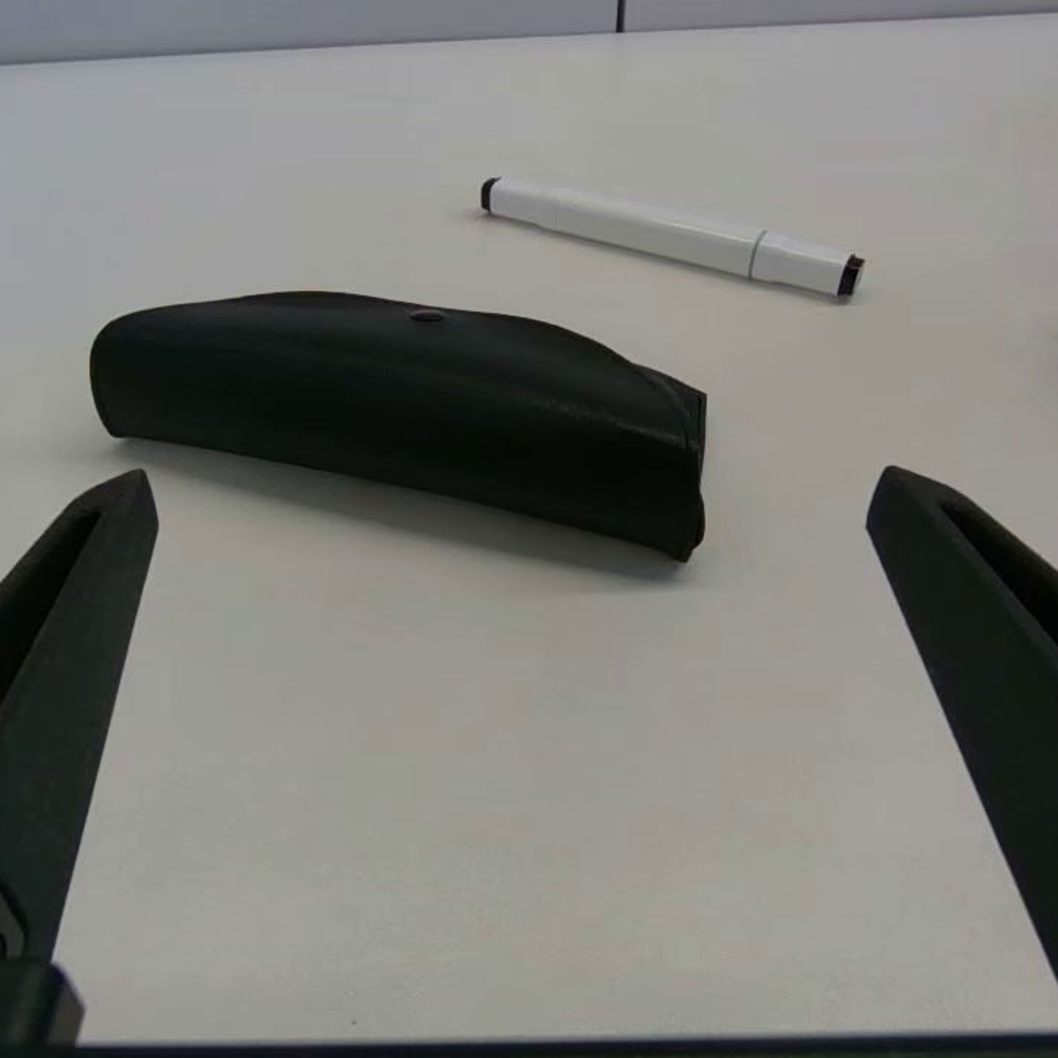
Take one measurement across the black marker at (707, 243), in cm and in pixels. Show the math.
Actual size ≈ 15.7 cm
Endpoints: (480, 193), (860, 278)
Size in the image = √((860 - 480)² + (278 - 193)²) = 389 px
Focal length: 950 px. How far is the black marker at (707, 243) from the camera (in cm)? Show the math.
Depth = focal length · actual size / size in the image = 950 · 15.7 / 389 = 38.3 cm
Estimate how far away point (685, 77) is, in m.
0.530
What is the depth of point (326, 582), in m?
0.252
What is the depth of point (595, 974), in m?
0.173
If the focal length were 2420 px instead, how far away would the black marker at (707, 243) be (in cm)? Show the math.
Depth = focal length · actual size / size in the image = 2420 · 15.7 / 389 = 97.7 cm
